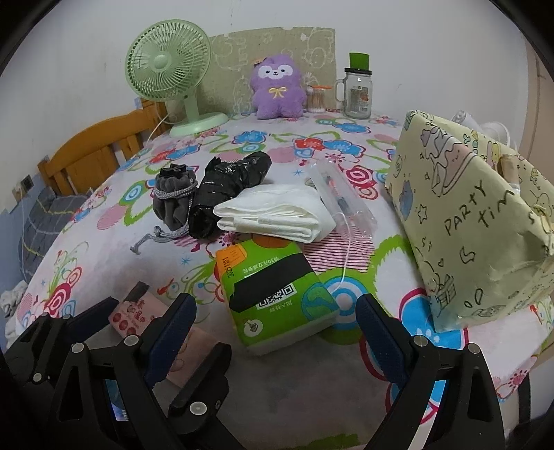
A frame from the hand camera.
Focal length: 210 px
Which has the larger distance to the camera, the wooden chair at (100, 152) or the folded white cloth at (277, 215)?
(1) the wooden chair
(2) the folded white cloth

(1) the wooden chair

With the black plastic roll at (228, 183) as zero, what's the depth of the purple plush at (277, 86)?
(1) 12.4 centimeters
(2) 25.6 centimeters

(2) 25.6 centimeters

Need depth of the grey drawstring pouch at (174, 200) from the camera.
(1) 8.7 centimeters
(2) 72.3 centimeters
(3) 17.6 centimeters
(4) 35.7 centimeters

(3) 17.6 centimeters

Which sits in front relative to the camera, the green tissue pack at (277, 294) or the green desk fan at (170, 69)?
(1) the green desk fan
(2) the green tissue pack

(2) the green tissue pack

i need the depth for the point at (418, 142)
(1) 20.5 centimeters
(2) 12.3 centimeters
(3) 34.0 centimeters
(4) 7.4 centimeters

(2) 12.3 centimeters

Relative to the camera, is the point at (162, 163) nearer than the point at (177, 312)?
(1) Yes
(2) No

(2) No

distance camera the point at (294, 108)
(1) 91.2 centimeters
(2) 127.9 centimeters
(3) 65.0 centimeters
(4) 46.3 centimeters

(4) 46.3 centimeters

